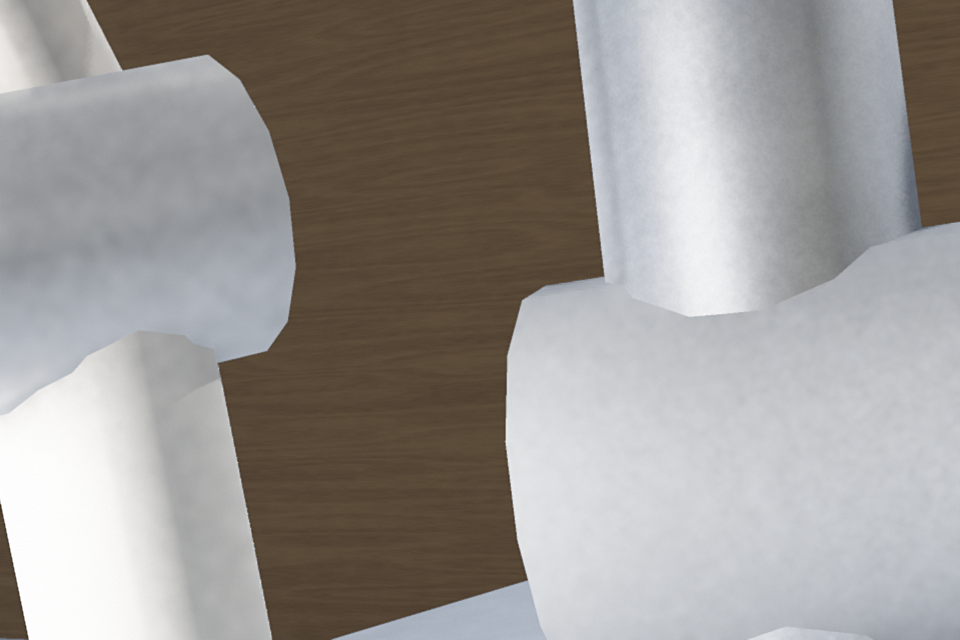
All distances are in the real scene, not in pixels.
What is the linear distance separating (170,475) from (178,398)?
0.013 metres

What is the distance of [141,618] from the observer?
483 millimetres

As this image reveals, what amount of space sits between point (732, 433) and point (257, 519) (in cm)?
475.5

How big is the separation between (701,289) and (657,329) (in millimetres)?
14

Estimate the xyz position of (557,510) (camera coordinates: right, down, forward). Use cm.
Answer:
(1.7, 4.3, 64.8)

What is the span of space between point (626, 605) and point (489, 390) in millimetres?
4234

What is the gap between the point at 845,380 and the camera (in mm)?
631

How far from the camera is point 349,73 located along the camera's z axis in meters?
4.954

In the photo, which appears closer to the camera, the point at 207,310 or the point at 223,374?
the point at 207,310

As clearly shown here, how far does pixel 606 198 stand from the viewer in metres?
0.681

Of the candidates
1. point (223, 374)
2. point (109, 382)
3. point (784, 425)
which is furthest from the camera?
point (223, 374)

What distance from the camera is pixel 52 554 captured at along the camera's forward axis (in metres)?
0.485

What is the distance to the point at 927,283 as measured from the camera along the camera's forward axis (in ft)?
2.094

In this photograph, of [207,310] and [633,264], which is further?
[633,264]

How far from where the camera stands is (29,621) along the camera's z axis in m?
0.496

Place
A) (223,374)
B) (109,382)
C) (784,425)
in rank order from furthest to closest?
(223,374)
(784,425)
(109,382)

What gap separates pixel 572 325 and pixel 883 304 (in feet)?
0.243

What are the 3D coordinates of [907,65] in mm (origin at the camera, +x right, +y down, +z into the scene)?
(622, -370, 4183)

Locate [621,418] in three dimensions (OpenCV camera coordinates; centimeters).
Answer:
(3.2, 2.2, 64.5)

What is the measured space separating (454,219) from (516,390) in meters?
4.203

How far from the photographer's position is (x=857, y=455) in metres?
0.628

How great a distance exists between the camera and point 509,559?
4.935 meters
